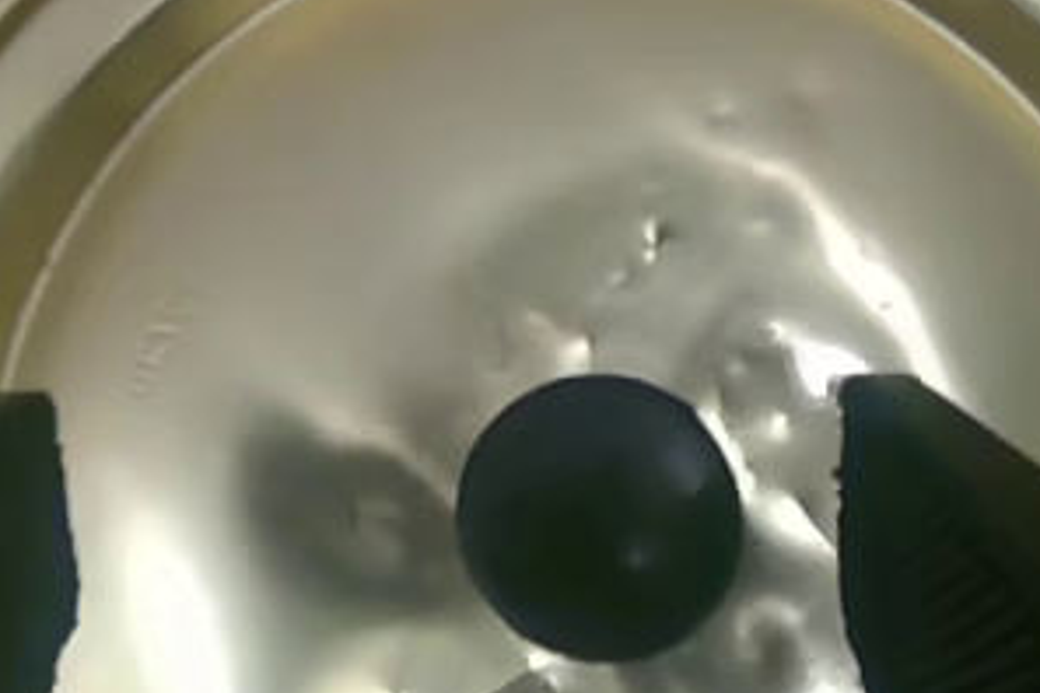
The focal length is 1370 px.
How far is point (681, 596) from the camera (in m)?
0.120
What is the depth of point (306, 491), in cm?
14.2
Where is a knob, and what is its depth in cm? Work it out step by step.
Position in the image: (593, 516)
Edge pixels: (518, 398), (681, 642)
Size in pixels = √((681 − 518)² + (642 − 398)²) = 293 px
Actual size ≈ 2.7 cm
Distance from the camera = focal length × actual size / size in pixels = 1370 × 2.7 / 293 = 12.6 cm
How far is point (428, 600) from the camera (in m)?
0.139
